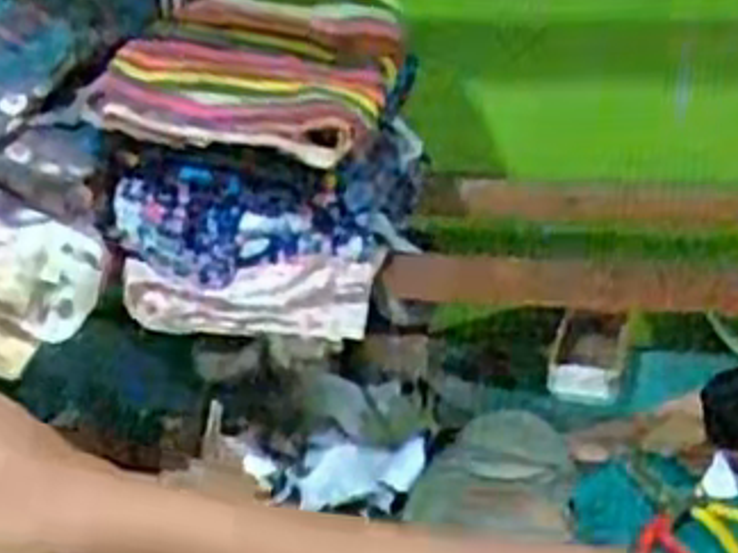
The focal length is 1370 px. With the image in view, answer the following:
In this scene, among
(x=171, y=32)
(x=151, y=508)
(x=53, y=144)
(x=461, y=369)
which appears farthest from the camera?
(x=461, y=369)

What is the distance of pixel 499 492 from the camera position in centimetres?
106.7

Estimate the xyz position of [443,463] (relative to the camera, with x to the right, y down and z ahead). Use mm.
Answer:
(59, 149, 1082)

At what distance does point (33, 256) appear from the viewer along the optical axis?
0.95 metres

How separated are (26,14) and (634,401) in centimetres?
63.3

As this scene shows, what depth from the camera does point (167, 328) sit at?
1002 mm

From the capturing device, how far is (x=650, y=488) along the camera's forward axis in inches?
43.31

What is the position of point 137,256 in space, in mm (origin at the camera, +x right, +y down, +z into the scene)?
(-165, -14, 985)

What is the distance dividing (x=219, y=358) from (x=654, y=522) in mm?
479

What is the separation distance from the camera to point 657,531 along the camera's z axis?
105.0cm

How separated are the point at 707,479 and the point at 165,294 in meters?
0.47

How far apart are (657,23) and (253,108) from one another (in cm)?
39.7

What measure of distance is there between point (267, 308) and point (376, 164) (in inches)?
7.21

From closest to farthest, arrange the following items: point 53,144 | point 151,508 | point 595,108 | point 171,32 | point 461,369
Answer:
point 151,508 → point 53,144 → point 171,32 → point 595,108 → point 461,369

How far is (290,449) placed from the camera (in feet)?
3.78

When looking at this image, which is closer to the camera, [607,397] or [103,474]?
[103,474]

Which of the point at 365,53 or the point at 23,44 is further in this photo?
the point at 365,53

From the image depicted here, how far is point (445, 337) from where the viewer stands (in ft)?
4.27

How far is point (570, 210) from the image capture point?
1.22 metres

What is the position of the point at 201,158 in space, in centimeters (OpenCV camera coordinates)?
(-11.6, -8.2, 95.4)

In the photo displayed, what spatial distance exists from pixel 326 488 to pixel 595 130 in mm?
404

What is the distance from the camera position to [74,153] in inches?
37.72

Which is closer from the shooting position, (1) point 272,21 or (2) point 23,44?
(2) point 23,44
